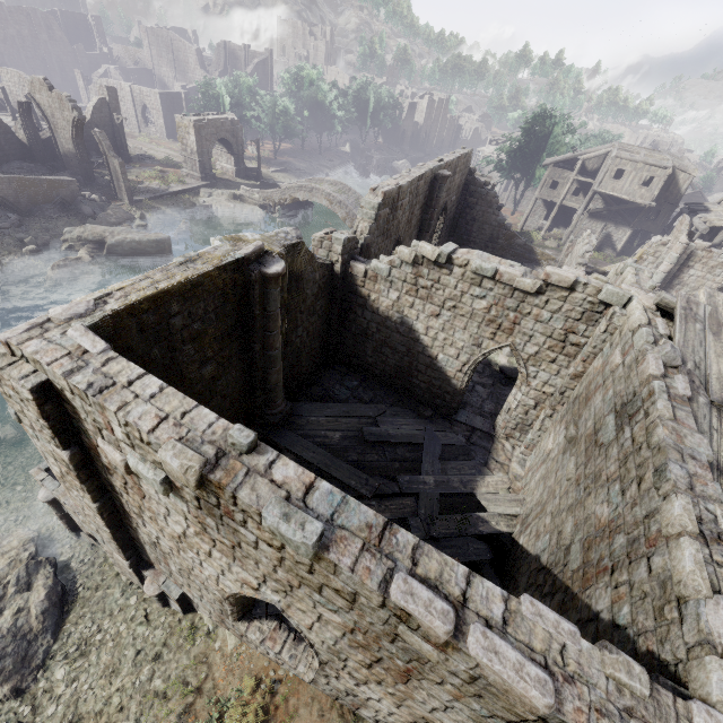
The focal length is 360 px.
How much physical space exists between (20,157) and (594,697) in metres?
51.8

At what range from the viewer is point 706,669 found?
360cm

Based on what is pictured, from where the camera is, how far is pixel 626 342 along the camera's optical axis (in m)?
8.92

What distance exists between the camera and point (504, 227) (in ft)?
92.0

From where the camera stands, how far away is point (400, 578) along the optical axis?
144 inches

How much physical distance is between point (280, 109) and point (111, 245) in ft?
130

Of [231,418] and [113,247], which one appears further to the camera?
[113,247]

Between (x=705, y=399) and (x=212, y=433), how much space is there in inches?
353

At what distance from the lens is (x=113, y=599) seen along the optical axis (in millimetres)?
10406

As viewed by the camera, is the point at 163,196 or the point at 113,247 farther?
the point at 163,196

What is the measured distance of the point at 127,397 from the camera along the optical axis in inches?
193

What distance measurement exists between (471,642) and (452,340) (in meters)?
10.4

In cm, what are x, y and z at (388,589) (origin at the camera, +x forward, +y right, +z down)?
(368, 27, 232)

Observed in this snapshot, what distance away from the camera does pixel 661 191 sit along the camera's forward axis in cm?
3319

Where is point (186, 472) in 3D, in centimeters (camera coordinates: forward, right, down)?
(420, -203, 129)

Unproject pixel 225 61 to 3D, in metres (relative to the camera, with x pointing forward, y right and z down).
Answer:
(71.06, -26.76, -58.96)

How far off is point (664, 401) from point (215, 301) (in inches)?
366

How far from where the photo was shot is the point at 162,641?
929 cm

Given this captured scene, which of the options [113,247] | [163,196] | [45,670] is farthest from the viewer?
[163,196]

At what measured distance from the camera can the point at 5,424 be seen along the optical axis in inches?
629

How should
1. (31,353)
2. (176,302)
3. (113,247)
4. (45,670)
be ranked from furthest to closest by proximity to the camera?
1. (113,247)
2. (45,670)
3. (176,302)
4. (31,353)

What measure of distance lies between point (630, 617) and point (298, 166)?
215ft

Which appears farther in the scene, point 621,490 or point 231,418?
point 231,418
